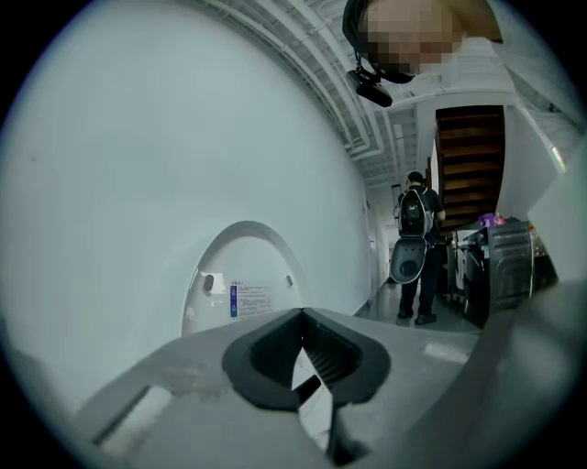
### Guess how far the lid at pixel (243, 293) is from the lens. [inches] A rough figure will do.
13 inches.

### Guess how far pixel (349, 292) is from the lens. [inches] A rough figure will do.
46 inches.

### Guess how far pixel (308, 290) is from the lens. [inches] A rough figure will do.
19 inches.

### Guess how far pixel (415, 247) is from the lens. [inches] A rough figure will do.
41 inches.

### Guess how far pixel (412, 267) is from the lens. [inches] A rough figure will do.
40 inches.

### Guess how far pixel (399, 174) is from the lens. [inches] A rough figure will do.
88 inches.

